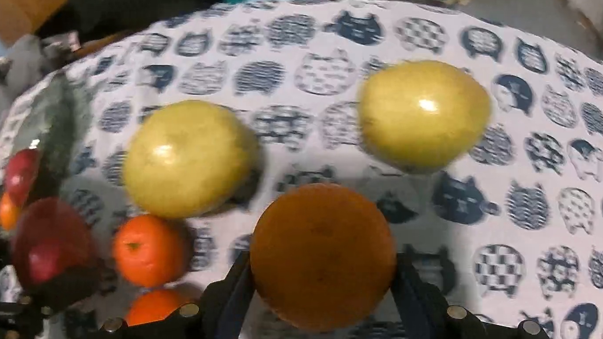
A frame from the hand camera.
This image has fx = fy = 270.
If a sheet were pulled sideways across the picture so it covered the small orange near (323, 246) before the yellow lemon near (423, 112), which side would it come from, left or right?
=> left
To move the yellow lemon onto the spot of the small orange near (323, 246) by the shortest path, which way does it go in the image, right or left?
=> left
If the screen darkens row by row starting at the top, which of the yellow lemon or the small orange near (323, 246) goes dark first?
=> the yellow lemon
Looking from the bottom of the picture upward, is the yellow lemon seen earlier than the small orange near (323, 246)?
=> no
